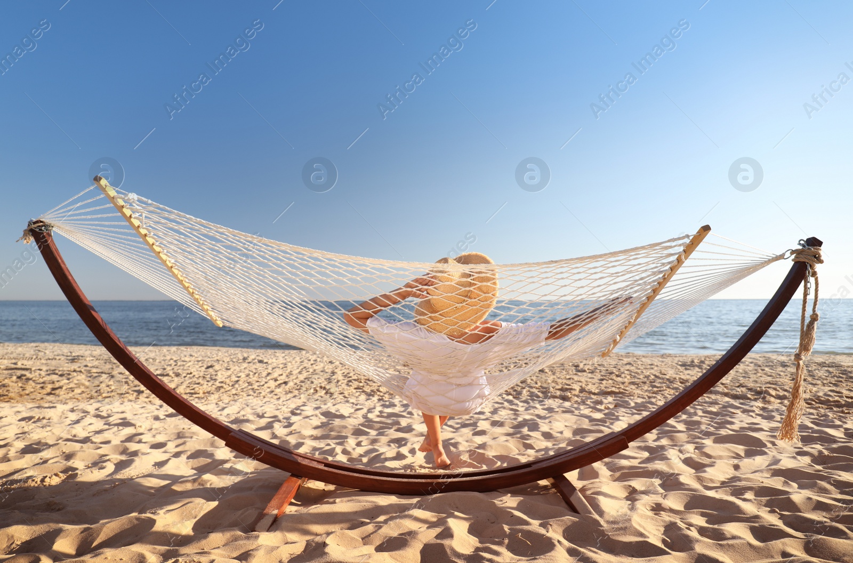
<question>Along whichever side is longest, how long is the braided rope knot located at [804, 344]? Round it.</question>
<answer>Best guess, 0.7 m.</answer>
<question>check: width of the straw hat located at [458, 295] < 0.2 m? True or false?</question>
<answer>False</answer>
